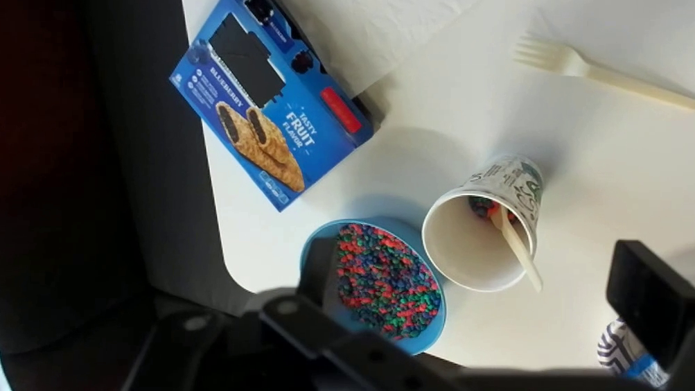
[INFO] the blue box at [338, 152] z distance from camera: 52.2 centimetres
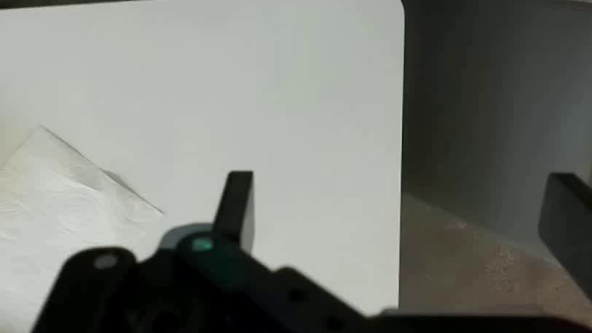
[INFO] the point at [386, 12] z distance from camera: 68.3 centimetres
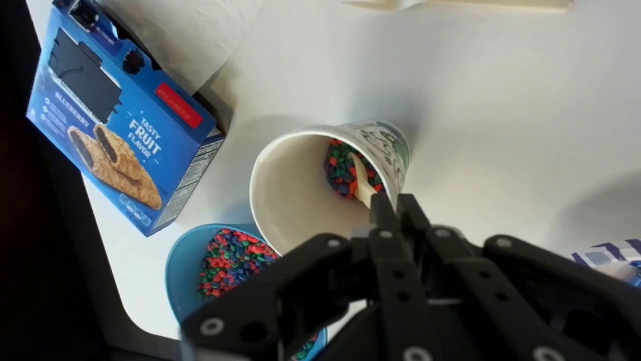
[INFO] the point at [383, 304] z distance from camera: 8.6 centimetres
